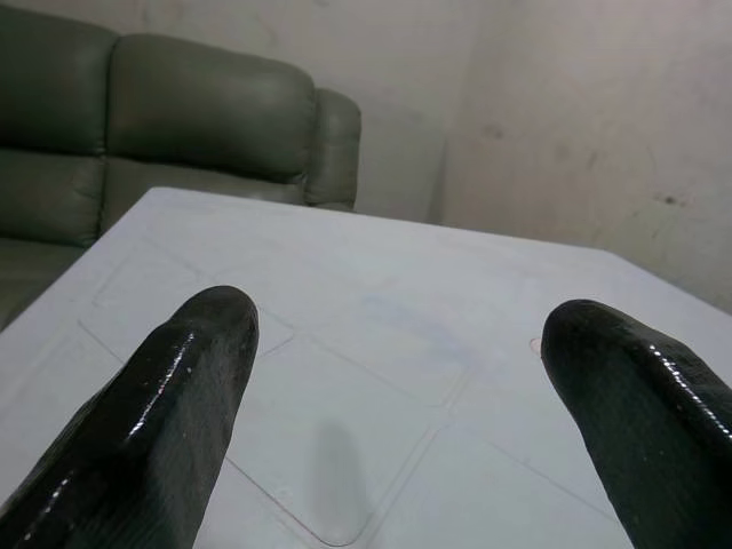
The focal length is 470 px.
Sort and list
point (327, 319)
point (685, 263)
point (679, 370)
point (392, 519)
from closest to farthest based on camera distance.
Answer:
point (679, 370), point (392, 519), point (327, 319), point (685, 263)

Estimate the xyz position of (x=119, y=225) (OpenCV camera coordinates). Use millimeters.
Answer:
(-263, -46, 476)

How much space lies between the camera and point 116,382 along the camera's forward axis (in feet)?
0.213

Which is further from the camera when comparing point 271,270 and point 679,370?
point 271,270

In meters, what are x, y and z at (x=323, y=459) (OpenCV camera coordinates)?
(-0.025, 0.094, 0.228)

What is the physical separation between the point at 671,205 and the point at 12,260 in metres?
1.279

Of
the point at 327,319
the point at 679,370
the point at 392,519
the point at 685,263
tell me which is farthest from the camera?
the point at 685,263

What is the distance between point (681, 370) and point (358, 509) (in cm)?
17.2

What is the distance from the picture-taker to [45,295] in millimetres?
318

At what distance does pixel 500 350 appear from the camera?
0.383 m

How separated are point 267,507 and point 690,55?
3.364 ft

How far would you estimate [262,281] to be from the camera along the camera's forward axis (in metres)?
0.413

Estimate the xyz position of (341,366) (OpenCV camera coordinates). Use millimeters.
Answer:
(-21, 65, 311)

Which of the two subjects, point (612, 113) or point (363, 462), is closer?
point (363, 462)

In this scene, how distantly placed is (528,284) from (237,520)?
470 millimetres

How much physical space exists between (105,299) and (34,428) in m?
0.138

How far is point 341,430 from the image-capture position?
0.250m

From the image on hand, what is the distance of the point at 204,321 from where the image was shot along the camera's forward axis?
0.080 metres

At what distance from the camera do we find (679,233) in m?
0.837

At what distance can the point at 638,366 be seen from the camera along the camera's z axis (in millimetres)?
72

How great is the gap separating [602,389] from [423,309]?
1.155 feet

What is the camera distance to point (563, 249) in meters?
0.805
